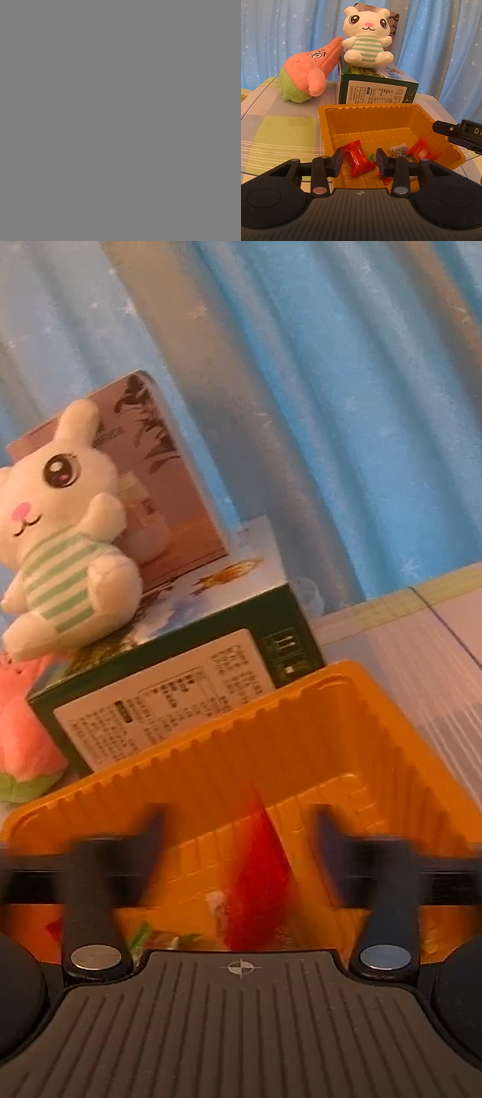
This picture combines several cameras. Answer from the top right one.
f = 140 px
the pink plush at <309, 74> z-depth (centimeters) ... 33
the tabletop at <271, 133> vs the red packet at <359, 161> nearer camera ... red packet
the pink plush at <309, 74> to the white bunny plush at <367, 37> straight line (centimeters) ... 18
farthest of the white bunny plush at <367, 37> and the orange tray at <401, 119> ... orange tray
farther of pixel <296, 13> and pixel <355, 105> ... pixel <296, 13>
far object pixel <434, 106> vs pixel <362, 36> ... pixel <434, 106>
